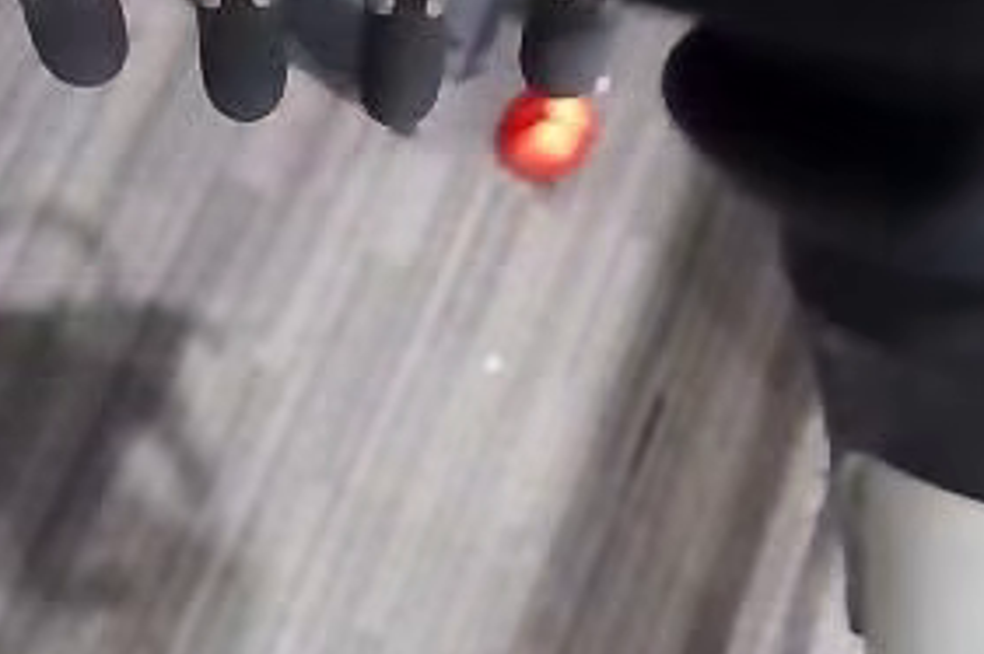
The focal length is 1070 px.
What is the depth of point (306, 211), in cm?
67.4
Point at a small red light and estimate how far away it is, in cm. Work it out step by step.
Position in the image: (548, 131)
Opposite edges: (499, 138), (593, 138)
Size in pixels = 593 - 499 = 94 px
Physical size ~ 6.2 cm
Depth = focal length * physical size / size in pixels = 1070 * 6.2 / 94 = 70.6 cm
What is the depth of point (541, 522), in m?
0.74
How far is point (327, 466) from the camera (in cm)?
68.3
